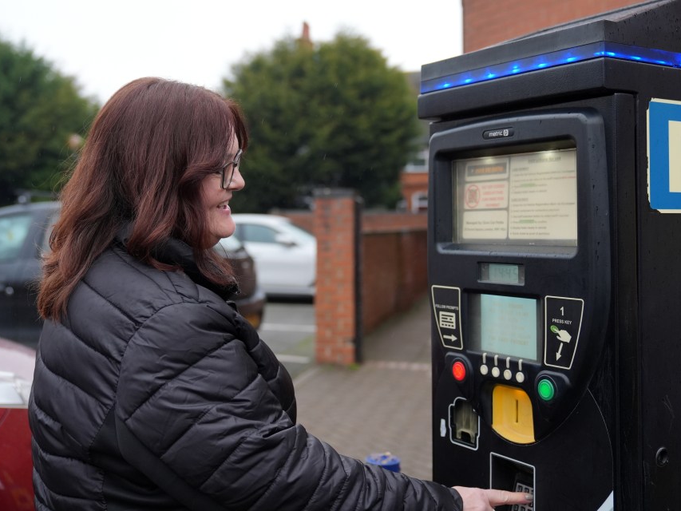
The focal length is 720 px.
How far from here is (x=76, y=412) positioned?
4.84 feet

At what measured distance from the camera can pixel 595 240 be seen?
1.71m

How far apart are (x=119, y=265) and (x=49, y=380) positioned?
0.30 metres

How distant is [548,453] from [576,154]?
0.77 m

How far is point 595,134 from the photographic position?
1.69 m

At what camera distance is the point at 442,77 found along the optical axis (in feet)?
6.93

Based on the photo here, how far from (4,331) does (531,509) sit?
5.69 metres

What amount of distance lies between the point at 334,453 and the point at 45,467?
2.08 ft

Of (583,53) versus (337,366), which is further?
(337,366)

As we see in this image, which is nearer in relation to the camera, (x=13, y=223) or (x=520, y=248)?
(x=520, y=248)

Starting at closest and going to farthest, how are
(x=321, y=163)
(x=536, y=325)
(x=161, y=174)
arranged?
(x=161, y=174)
(x=536, y=325)
(x=321, y=163)

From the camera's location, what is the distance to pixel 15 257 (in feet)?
21.7

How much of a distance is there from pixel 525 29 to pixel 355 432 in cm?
303

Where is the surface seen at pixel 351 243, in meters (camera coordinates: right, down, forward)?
(0.11, -0.11, 6.98)

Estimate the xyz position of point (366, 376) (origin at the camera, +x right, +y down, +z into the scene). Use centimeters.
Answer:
(24, 115, 686)

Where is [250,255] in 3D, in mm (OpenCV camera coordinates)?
(-978, 4, 7862)

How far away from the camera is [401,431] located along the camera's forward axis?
5.24 meters

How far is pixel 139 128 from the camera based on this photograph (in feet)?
5.19

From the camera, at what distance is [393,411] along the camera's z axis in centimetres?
574

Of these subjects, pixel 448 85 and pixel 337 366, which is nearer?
pixel 448 85

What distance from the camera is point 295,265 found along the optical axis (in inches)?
459

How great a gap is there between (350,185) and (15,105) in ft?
40.3

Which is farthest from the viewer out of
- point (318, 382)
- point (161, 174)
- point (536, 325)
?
point (318, 382)
